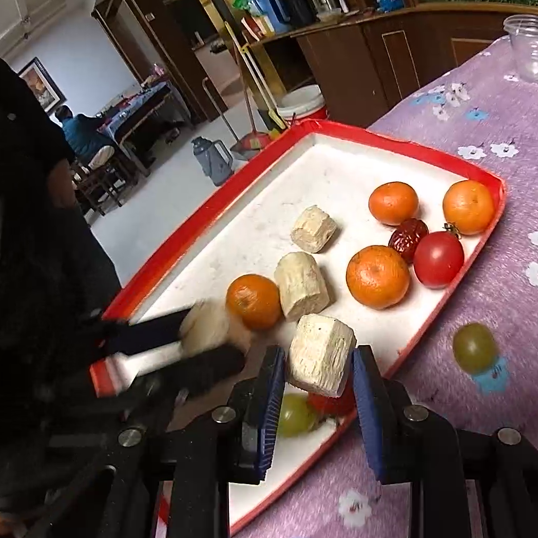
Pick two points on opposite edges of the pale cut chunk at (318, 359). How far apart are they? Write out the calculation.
Actual size ≈ 2.9 cm
Edges: (311, 392), (329, 316)
Apparent size = √((329 - 311)² + (392 - 316)²) = 78 px
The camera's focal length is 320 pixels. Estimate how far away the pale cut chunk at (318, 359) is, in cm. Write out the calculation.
Depth = focal length · actual size / apparent size = 320 · 2.9 / 78 = 11.9 cm
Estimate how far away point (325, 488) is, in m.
0.139
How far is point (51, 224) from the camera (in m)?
0.369
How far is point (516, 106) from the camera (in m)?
0.266
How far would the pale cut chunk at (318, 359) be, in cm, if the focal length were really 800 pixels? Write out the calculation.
Depth = focal length · actual size / apparent size = 800 · 2.9 / 78 = 29.7 cm
